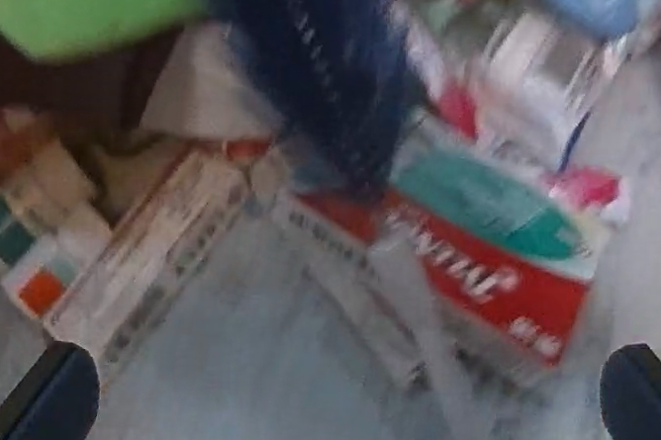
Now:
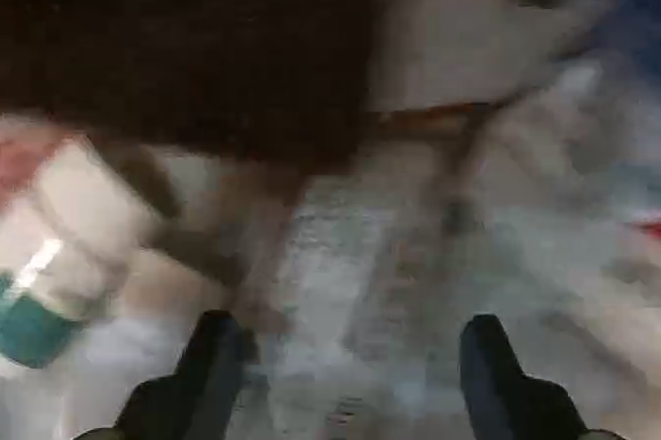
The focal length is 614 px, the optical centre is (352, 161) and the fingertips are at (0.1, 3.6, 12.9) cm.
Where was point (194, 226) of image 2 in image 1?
[114, 200]
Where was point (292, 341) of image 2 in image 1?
[138, 250]
